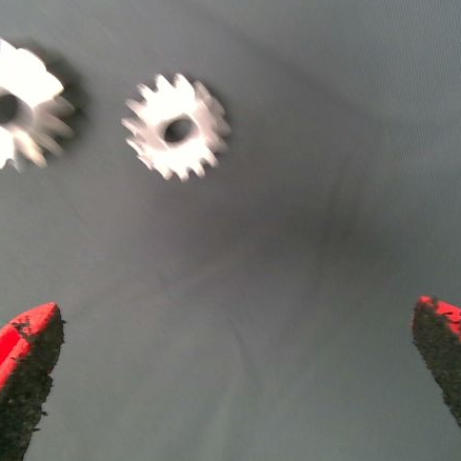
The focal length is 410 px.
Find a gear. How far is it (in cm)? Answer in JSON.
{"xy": [171, 149], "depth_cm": 17.7}
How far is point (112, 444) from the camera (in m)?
0.284
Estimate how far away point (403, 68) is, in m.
0.191
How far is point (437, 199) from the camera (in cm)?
21.8
